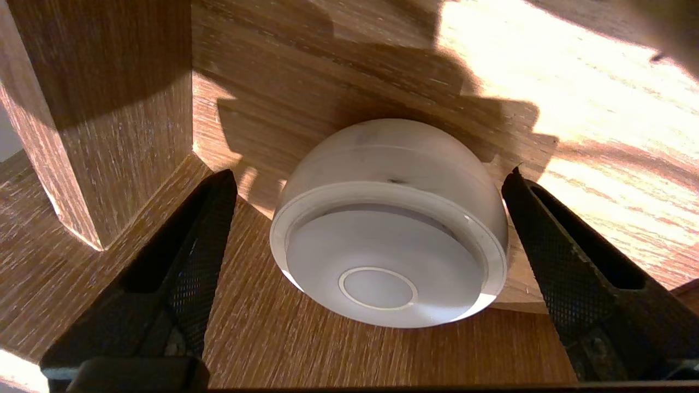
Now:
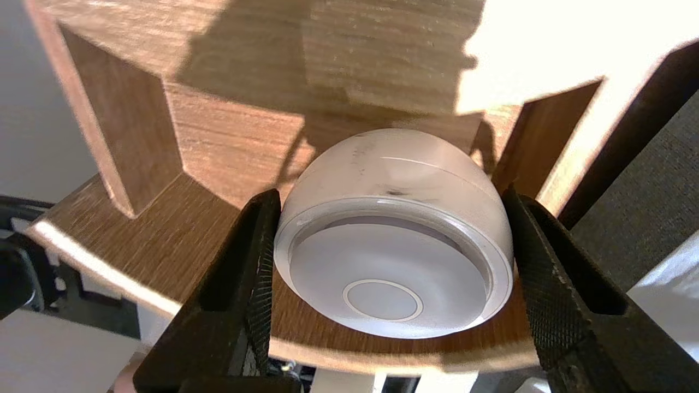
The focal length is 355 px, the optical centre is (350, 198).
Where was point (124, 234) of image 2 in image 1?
[84, 282]
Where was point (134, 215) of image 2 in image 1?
[103, 246]
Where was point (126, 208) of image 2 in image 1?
[87, 236]
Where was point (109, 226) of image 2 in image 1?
[53, 270]
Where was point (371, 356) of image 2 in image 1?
out of view
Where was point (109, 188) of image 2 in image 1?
[53, 198]
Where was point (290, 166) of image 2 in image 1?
hidden
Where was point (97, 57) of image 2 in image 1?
out of view
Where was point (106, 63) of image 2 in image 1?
out of view
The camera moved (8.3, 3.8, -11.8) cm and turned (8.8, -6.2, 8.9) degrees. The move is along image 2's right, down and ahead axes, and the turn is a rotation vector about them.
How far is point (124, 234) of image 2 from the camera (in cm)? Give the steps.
Same point in image 1: (84, 282)
Lens distortion: small
Without the rotation = (84, 282) rotated by (-8.8, 6.2, -8.9) degrees = (146, 371)
Parallax in y = 371 - 234 = 137 px
Pixels from centre = 371 - 198 = 173 px
Depth = (focal length * move down - pixels from centre * move ahead) / parallax = (355 * 3.8 - 173 * (-11.8)) / 137 = (1349 - (-2041.4)) / 137 = 3390.4 / 137 = 24.7 cm
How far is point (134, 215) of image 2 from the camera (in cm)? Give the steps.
Same point in image 1: (103, 246)
Lens distortion: small
Without the rotation = (103, 246) rotated by (-8.8, 6.2, -8.9) degrees = (162, 332)
Parallax in y = 332 - 215 = 117 px
Pixels from centre = 332 - 198 = 134 px
Depth = (focal length * move down - pixels from centre * move ahead) / parallax = (355 * 3.8 - 134 * (-11.8)) / 117 = (1349 - (-1581.2)) / 117 = 2930.2 / 117 = 25.0 cm
